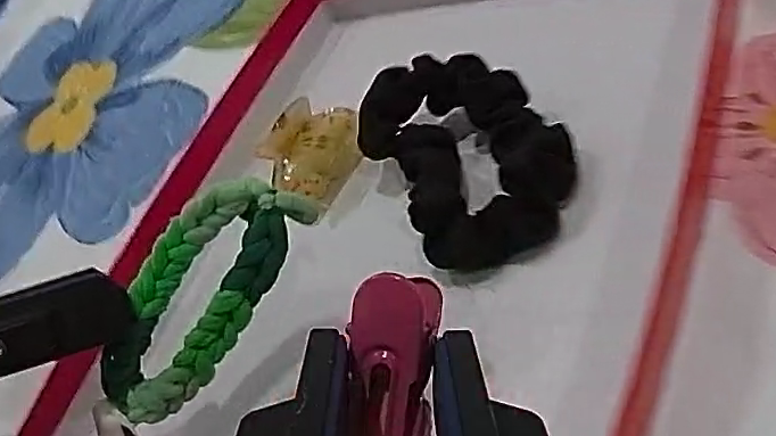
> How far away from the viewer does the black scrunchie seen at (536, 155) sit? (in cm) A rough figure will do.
21
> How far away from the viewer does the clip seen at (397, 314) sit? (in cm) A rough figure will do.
13
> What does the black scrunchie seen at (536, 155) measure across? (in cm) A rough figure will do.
5
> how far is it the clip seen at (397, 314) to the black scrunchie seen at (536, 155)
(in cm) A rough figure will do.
10
